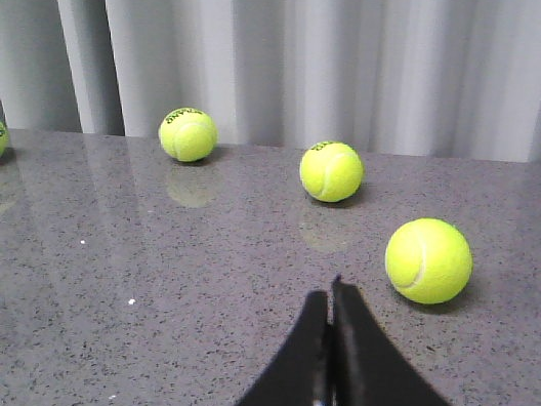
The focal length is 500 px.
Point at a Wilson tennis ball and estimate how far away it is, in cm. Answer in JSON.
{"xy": [188, 131], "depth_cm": 60.3}
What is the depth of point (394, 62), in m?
0.666
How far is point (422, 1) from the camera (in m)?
0.615
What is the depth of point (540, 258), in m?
0.470
